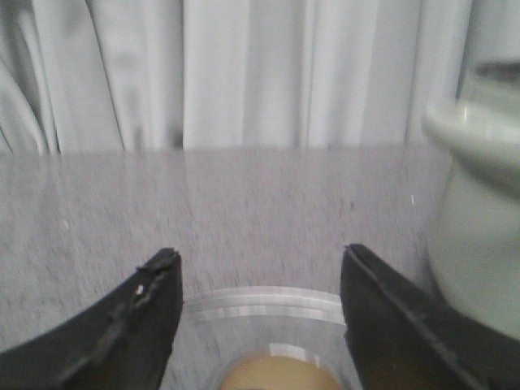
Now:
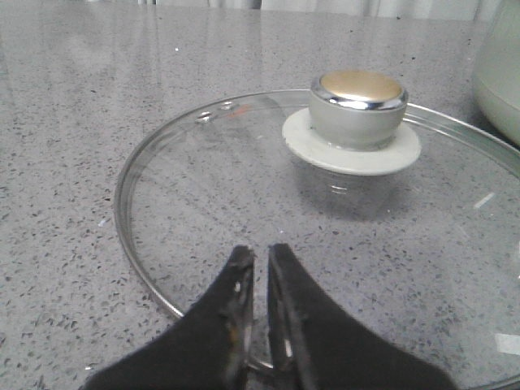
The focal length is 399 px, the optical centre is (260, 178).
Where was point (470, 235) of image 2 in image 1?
out of view
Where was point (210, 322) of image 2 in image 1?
on the gripper
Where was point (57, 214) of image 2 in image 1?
out of view
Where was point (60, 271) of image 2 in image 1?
out of view
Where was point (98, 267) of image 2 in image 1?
out of view
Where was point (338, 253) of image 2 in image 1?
out of view
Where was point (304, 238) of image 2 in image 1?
out of view
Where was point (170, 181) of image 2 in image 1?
out of view
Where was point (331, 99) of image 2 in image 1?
out of view
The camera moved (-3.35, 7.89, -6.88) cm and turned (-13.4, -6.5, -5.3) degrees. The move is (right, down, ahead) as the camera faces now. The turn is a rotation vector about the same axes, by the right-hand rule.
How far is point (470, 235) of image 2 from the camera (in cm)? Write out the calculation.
In image 1: out of view, so can't triangulate
Depth ≈ 20.4 cm
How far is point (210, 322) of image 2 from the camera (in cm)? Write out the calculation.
In image 1: it moves with the camera, so can't triangulate
Depth ≈ 7.2 cm
